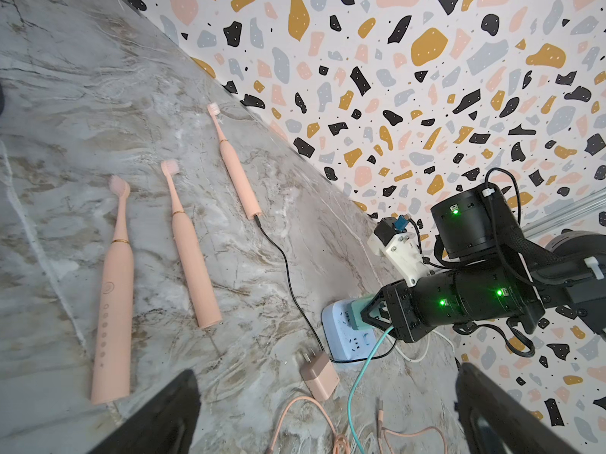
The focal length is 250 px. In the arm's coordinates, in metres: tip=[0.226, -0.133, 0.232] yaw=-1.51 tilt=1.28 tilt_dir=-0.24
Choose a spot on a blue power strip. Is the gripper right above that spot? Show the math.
Blue power strip: pixel (352, 342)
Spot straight below the gripper: (141, 424)
Offset right in the image: about 0.250 m
Offset up in the image: about 0.112 m
Image right, in the arm's axes = (cos(yaw), sin(yaw)) = (cos(-1.51), sin(-1.51)) = (0.061, -0.998)
Image up, in the arm's axes = (-sin(yaw), cos(yaw)) = (0.998, 0.061)
Move = offset right * image right + offset up * image up = 0.250 * (0.061, -0.998) + 0.112 * (0.998, 0.061) = (0.127, -0.243) m
New position = tip + move = (0.226, -0.133) + (0.127, -0.243) = (0.353, -0.376) m
Length of the move = sqrt(0.127^2 + (-0.243)^2) = 0.274 m
Lined up (within 0.02 m)? 0.274 >= 0.02, so no
